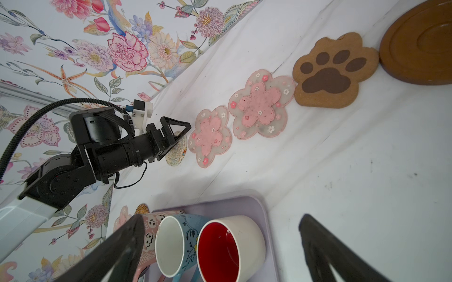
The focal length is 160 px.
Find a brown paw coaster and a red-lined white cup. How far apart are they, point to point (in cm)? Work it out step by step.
Brown paw coaster: at (339, 63), depth ≈ 25.5 cm
Red-lined white cup: at (234, 262), depth ≈ 27.7 cm
Offset across the image ≈ 36.1 cm
Depth offset = 27.7 − 25.5 = 2.2 cm
Distance = √(offset across the image² + depth offset²) = √(36.1² + 2.2²) = 36.2 cm
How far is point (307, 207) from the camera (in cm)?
24.0
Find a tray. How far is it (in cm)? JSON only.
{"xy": [247, 206], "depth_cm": 29.5}
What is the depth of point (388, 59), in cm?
21.4
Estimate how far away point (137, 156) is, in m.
0.34
